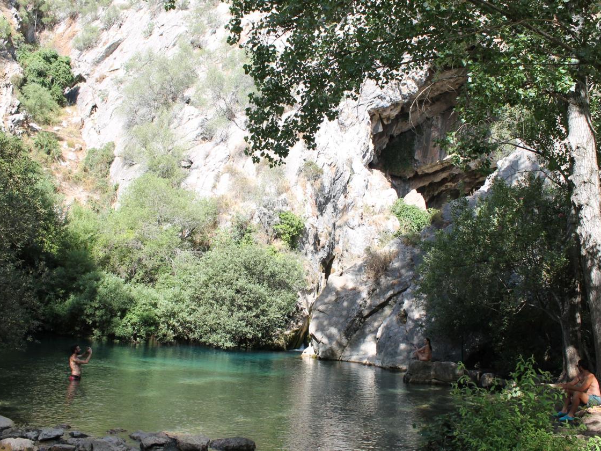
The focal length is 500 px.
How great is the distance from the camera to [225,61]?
53287 mm

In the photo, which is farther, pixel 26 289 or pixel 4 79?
pixel 4 79

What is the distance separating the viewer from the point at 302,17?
38.0 ft

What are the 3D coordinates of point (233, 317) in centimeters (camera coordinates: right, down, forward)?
(-389, 533, 2910)

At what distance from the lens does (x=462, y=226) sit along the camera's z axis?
1963 centimetres

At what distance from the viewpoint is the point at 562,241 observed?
50.8 feet

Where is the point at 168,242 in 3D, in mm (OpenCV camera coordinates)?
(-9216, 1182, 34908)

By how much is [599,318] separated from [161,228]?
30.8 meters

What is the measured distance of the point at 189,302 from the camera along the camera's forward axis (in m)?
29.8

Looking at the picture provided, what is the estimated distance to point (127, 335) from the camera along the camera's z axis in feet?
95.1

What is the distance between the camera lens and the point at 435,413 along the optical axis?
1297 centimetres

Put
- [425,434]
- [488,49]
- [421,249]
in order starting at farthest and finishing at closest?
1. [421,249]
2. [488,49]
3. [425,434]

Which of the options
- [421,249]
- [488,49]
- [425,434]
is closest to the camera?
[425,434]

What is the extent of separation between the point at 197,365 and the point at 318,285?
15.7 meters

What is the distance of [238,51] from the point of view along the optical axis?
53.6m

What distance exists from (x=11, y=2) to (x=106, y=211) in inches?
1736

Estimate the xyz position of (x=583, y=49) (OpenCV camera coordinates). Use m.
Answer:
(5.02, -3.13, 8.89)

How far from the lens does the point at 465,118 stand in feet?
33.4

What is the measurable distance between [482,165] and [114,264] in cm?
2955

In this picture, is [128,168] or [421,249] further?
[128,168]

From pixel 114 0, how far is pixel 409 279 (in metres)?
67.9

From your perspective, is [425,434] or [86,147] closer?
[425,434]

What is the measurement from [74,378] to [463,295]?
13794 mm
